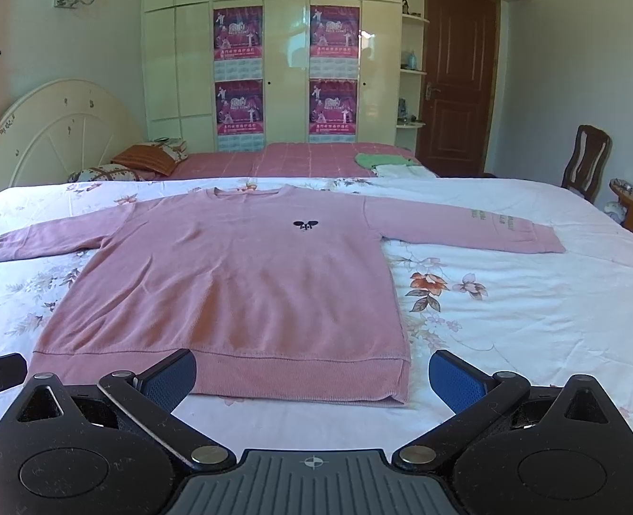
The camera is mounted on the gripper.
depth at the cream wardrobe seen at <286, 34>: 222.6 cm
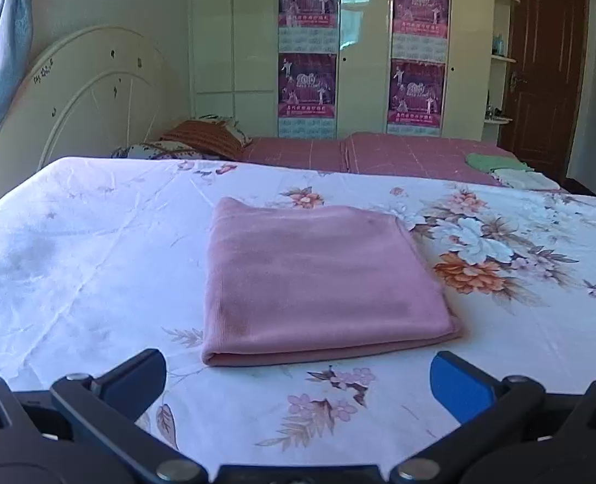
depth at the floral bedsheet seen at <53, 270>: 43.7 cm
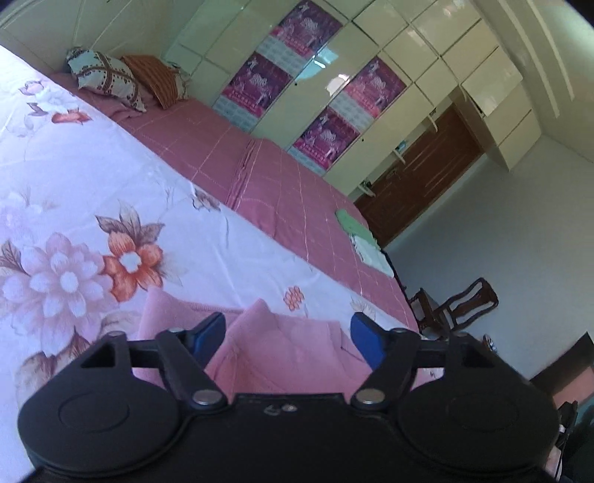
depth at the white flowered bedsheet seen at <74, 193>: 16.9 cm
